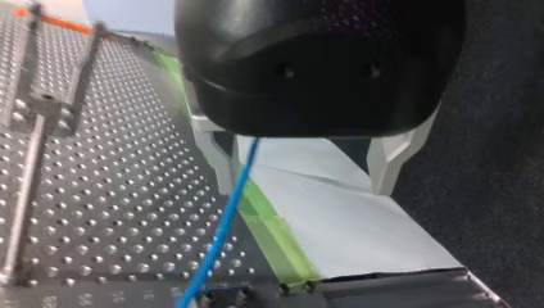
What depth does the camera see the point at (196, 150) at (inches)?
19.2
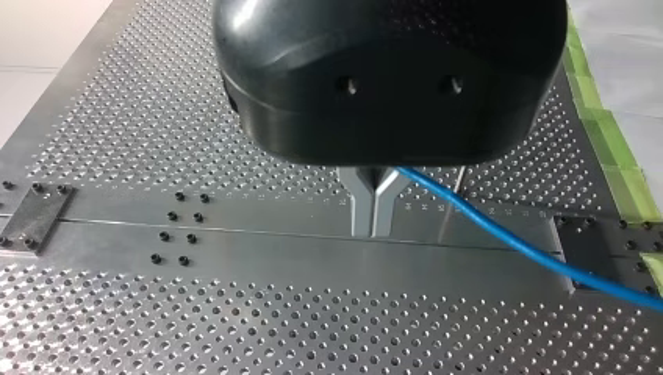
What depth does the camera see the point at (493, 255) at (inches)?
20.9
